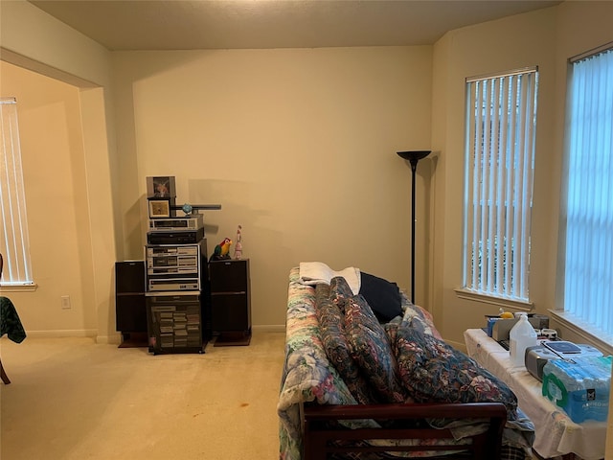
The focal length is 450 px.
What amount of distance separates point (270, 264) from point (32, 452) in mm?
2285

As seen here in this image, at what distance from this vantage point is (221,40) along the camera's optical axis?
12.2ft

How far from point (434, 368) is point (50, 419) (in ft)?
7.90

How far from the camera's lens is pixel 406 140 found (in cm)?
405

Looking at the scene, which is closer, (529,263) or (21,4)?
(21,4)

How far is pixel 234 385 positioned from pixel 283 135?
2.18 metres

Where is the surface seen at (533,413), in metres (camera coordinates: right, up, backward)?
(1.02, -0.83, -2.01)

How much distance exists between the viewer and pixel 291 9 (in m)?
3.03

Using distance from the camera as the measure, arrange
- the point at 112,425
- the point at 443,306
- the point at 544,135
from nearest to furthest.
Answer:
the point at 112,425
the point at 544,135
the point at 443,306

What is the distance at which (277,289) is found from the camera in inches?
166

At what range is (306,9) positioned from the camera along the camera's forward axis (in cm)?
304

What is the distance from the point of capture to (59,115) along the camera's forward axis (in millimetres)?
3971

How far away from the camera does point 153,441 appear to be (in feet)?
8.19

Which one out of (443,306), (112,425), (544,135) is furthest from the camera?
(443,306)

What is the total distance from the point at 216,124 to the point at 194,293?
153cm

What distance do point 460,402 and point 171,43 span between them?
3.51 m

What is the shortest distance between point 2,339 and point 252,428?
2.91 metres

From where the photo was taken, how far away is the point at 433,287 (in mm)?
4035

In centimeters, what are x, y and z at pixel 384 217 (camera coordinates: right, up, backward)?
(72, 12, -412)

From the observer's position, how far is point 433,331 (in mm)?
2641

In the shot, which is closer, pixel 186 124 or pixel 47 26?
pixel 47 26

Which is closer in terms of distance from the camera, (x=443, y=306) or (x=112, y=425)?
(x=112, y=425)

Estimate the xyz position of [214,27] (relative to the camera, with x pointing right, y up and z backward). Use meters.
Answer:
(-0.70, 1.52, -3.37)
